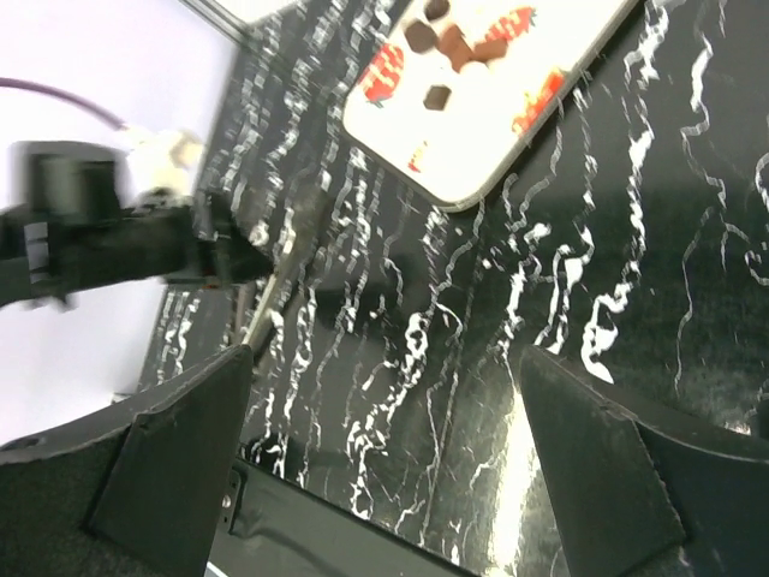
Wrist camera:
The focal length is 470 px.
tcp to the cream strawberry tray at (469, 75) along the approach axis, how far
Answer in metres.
That'd be 0.417 m.
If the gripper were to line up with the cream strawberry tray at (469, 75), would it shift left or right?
Hmm, right.
